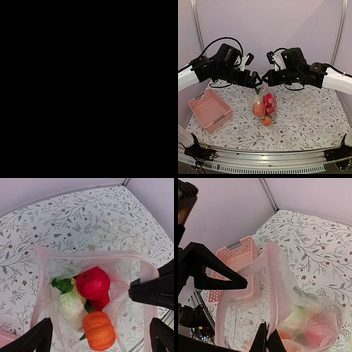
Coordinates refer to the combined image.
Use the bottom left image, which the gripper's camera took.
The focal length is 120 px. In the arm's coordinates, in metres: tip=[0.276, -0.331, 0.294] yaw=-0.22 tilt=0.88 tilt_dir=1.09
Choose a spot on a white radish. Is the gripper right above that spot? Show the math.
White radish: pixel (71, 307)
Where the gripper would land: (78, 318)
Gap right in the picture ≈ -0.016 m
Gap up in the picture ≈ 0.021 m
Picture right, in the arm's axes = (cos(yaw), sin(yaw)) = (cos(-0.22), sin(-0.22)) = (0.976, -0.218)
Picture up, in the arm's axes = (-sin(yaw), cos(yaw)) = (0.218, 0.976)
Move = gap right × picture right + gap up × picture up = -0.016 × (0.976, -0.218) + 0.021 × (0.218, 0.976) = (-0.011, 0.024) m
New position = tip + move = (0.276, -0.331) + (-0.011, 0.024) = (0.265, -0.307) m
Distance to move = √((-0.011)² + 0.024²) = 0.026 m
Lined up (within 0.02 m)? 0.026 ≥ 0.02, so no
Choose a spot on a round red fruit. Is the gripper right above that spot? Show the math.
Round red fruit: pixel (93, 283)
Where the gripper would land: (78, 318)
Gap right in the picture ≈ 0.024 m
Gap up in the picture ≈ 0.071 m
Picture right, in the arm's axes = (cos(yaw), sin(yaw)) = (cos(-0.22), sin(-0.22)) = (0.976, -0.218)
Picture up, in the arm's axes = (-sin(yaw), cos(yaw)) = (0.218, 0.976)
Move = gap right × picture right + gap up × picture up = 0.024 × (0.976, -0.218) + 0.071 × (0.218, 0.976) = (0.039, 0.064) m
New position = tip + move = (0.276, -0.331) + (0.039, 0.064) = (0.315, -0.267) m
Distance to move = √(0.039² + 0.064²) = 0.075 m
Lined up (within 0.02 m)? 0.075 ≥ 0.02, so no
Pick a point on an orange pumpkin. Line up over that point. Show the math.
Orange pumpkin: pixel (99, 331)
Where the gripper would land: (78, 318)
Gap right in the picture ≈ 0.031 m
Gap up in the picture ≈ -0.022 m
Picture right, in the arm's axes = (cos(yaw), sin(yaw)) = (cos(-0.22), sin(-0.22)) = (0.976, -0.218)
Picture up, in the arm's axes = (-sin(yaw), cos(yaw)) = (0.218, 0.976)
Move = gap right × picture right + gap up × picture up = 0.031 × (0.976, -0.218) + (-0.022) × (0.218, 0.976) = (0.025, -0.028) m
New position = tip + move = (0.276, -0.331) + (0.025, -0.028) = (0.301, -0.359) m
Distance to move = √(0.025² + (-0.028)²) = 0.038 m
Lined up to begin with (within 0.02 m)? 0.038 ≥ 0.02, so no
